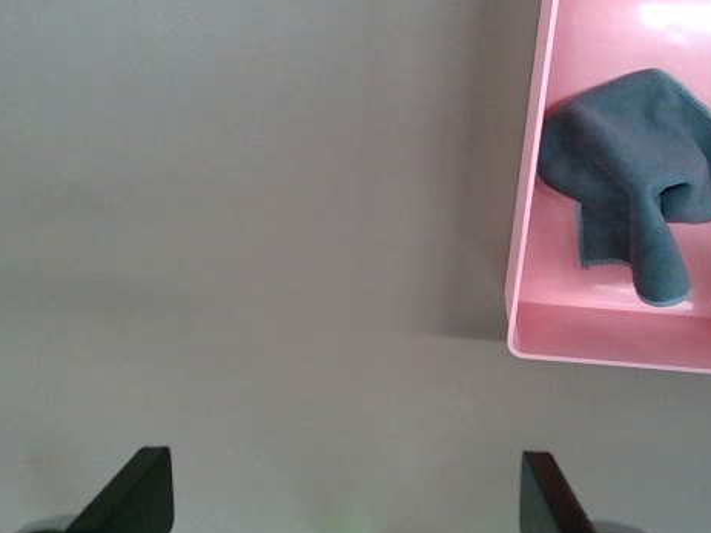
Under 200 millimetres from my fingertips to the cloth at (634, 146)?
=> No
